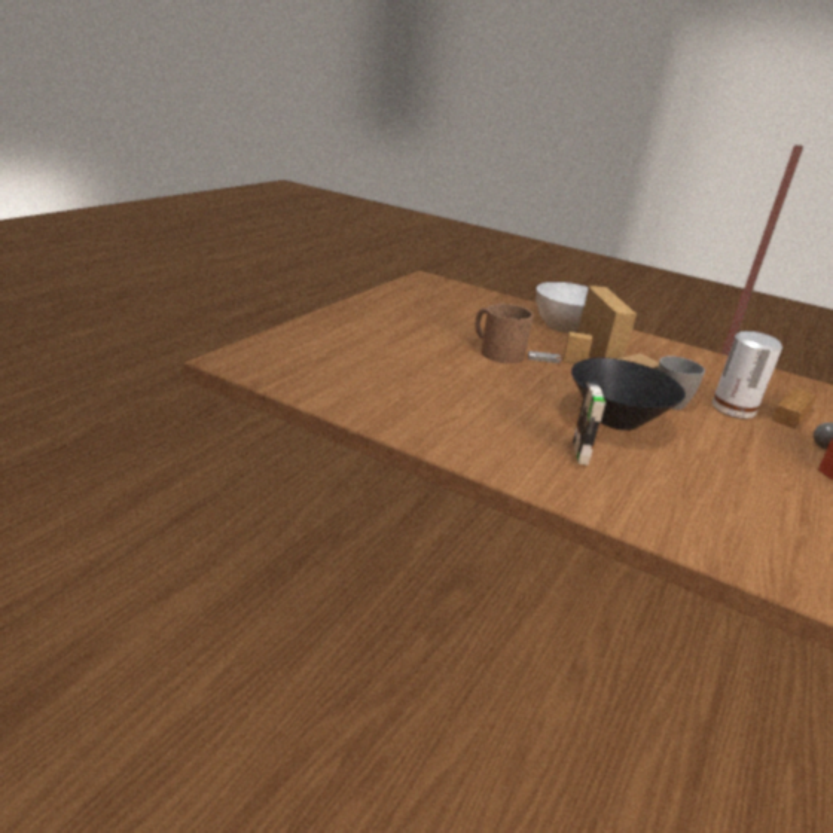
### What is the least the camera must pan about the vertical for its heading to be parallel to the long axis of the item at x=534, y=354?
Roughly 90°

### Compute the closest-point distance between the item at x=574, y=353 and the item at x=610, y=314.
Roughly 15 mm

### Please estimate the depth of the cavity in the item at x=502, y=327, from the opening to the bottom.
Roughly 75 mm

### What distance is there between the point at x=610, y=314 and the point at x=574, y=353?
Roughly 87 mm

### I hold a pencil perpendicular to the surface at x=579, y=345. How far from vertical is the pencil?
Roughly 89°

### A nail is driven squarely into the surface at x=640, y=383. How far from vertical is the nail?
Roughly 53°

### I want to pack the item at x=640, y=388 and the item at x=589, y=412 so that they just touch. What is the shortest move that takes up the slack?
Roughly 23 mm

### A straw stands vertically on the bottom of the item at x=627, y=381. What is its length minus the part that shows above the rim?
Roughly 59 mm

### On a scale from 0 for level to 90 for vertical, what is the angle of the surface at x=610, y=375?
Roughly 53°

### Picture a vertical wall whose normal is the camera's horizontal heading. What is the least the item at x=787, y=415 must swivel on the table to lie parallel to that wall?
Roughly 49°

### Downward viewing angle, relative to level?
Roughly 28°

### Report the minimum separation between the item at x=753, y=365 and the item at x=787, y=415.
Roughly 24 mm

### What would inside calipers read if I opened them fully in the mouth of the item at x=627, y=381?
Roughly 156 mm

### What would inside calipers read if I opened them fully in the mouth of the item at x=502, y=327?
Roughly 72 mm

